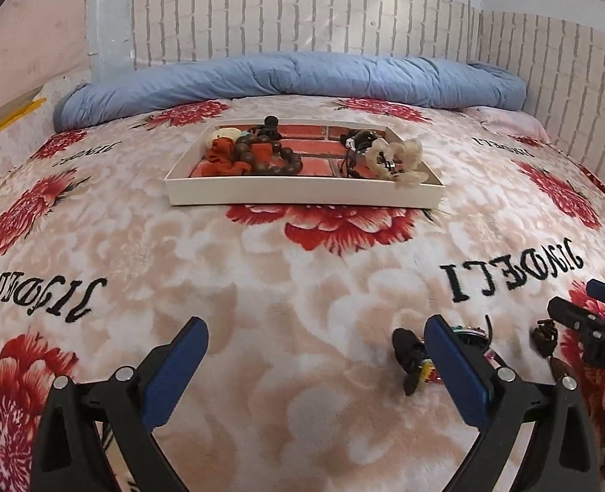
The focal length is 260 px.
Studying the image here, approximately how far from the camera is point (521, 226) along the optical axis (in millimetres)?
274

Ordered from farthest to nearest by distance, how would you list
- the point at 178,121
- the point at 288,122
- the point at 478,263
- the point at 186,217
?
1. the point at 178,121
2. the point at 288,122
3. the point at 186,217
4. the point at 478,263

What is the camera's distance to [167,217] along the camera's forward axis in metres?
0.27

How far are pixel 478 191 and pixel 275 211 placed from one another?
1.007 ft

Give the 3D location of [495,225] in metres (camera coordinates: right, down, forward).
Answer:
(0.250, -0.027, 0.277)

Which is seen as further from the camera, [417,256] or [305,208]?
[305,208]

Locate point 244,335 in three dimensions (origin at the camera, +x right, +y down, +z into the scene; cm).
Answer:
(-4.1, 6.2, 17.3)

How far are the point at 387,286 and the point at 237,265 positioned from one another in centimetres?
12.8

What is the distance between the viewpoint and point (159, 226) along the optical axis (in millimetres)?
258

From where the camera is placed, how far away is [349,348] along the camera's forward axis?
166 millimetres

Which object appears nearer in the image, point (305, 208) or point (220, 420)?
point (220, 420)

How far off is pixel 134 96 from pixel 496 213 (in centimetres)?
104.8

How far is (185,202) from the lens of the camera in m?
0.28

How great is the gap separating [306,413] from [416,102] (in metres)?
0.98

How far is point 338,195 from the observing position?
28.5 cm

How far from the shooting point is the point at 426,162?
40.7cm

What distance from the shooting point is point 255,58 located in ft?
2.41

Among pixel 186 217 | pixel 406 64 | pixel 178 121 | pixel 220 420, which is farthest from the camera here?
pixel 406 64

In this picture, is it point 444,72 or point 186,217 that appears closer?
point 186,217

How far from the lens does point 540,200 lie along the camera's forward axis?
337 mm

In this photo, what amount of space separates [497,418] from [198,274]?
0.722 feet

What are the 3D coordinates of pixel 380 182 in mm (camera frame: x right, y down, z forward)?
(85, -69, 274)

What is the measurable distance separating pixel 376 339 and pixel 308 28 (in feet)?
4.30
